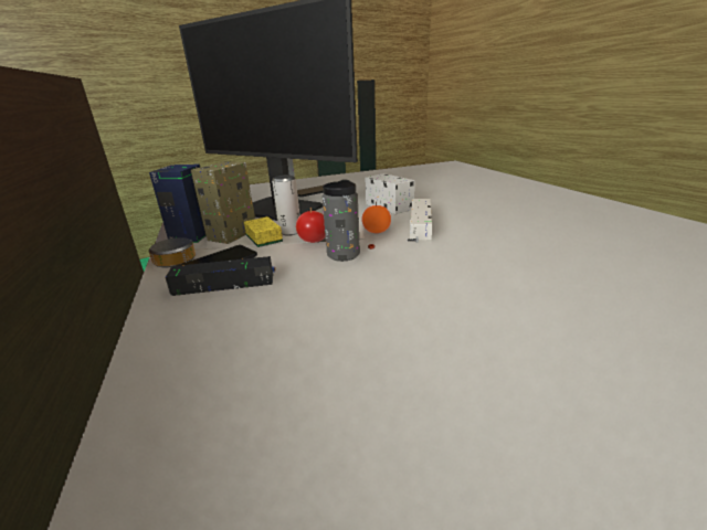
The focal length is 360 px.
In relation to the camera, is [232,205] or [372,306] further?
[232,205]

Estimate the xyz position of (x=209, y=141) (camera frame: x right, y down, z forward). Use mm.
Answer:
(-437, -373, 1103)

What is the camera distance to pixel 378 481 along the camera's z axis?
31.4 centimetres

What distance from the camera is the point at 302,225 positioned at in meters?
0.78

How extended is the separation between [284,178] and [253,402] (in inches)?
21.38

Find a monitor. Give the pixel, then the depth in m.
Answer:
[276,86], 0.902 m

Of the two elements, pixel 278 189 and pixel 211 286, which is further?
pixel 278 189

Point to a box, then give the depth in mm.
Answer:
(223, 200), 801 mm

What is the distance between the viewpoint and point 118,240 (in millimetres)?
1177

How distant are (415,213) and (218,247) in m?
0.46

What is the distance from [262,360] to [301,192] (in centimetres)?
83.7

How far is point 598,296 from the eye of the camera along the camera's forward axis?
0.57 m

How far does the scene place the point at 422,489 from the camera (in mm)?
307

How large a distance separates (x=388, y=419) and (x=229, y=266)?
15.63 inches

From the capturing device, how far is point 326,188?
2.207 feet

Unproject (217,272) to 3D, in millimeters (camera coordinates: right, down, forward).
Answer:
(-233, 12, 623)

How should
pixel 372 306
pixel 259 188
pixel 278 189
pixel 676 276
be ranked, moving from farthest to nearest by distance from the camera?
pixel 259 188 → pixel 278 189 → pixel 676 276 → pixel 372 306

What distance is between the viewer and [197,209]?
0.85 metres

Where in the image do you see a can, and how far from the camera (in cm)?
(286,203), 83.0 cm

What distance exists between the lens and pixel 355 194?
2.247 ft
